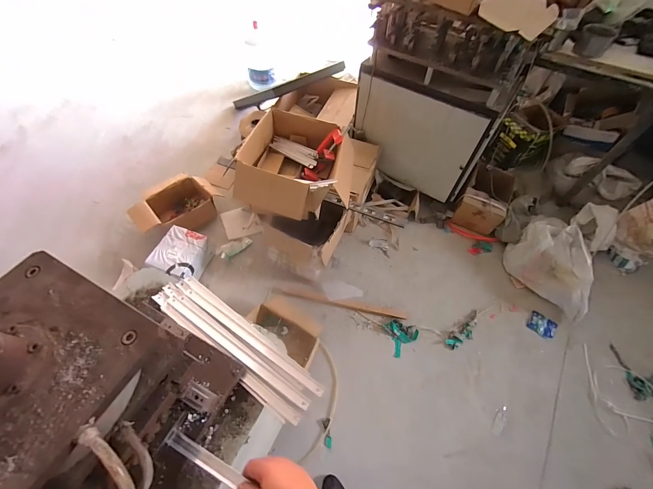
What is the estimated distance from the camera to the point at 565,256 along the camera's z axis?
1549mm

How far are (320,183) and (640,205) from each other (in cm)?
184.2

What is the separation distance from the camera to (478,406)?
4.367 feet

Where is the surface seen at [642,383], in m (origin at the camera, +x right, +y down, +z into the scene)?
(1.487, 0.655, 1.359)

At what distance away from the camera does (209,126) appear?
2.36 metres

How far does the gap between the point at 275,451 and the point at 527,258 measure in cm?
160.2

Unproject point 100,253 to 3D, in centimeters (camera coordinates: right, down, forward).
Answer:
(-129.5, 5.3, 165.6)

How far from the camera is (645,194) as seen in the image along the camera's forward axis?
1625mm

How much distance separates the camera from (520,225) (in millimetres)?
1692

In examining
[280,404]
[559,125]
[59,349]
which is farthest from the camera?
[559,125]

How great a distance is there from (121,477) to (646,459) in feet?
6.19

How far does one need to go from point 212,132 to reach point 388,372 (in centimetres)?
216.0

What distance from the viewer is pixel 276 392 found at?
20.28 inches

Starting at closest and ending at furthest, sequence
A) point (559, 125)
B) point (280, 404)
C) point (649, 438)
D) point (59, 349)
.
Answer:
point (59, 349) < point (280, 404) < point (649, 438) < point (559, 125)

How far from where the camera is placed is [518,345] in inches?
58.64

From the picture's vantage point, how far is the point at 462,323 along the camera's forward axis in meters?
1.53

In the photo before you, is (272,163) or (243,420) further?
(272,163)

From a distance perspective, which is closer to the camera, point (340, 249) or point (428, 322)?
point (428, 322)

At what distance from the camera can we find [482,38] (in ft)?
3.62

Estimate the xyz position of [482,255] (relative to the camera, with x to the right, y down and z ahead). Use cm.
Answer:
(95.2, 6.5, 176.8)

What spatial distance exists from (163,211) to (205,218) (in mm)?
244

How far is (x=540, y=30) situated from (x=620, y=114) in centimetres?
126.4

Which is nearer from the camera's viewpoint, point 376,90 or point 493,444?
point 493,444
